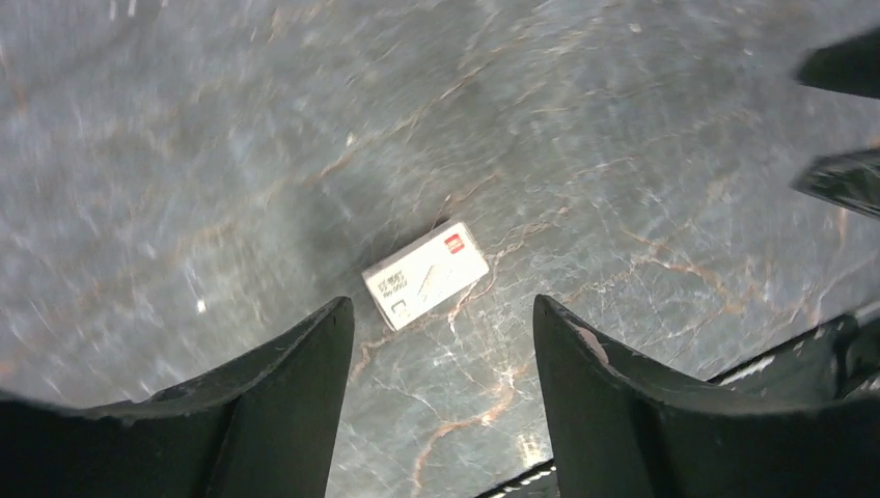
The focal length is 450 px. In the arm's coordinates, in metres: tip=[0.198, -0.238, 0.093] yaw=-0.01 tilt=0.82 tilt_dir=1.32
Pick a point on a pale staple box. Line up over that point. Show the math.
Pale staple box: at (438, 265)
Where the gripper would land: (407, 276)
Error right in the image ≈ 0.016 m
Error up in the image ≈ 0.005 m
Image right, in the arm's axes = (cos(yaw), sin(yaw)) = (cos(-0.01), sin(-0.01)) = (1.000, -0.010)
Image up, in the arm's axes = (-sin(yaw), cos(yaw)) = (0.010, 1.000)
Move = error right × image right + error up × image up = 0.016 × (1.000, -0.010) + 0.005 × (0.010, 1.000) = (0.016, 0.005) m
Goal = tip + move = (0.198, -0.238) + (0.016, 0.005) = (0.214, -0.233) m
Distance to move = √(0.016² + 0.005²) = 0.017 m
Already lined up (within 0.02 m)? 0.017 < 0.02, so yes
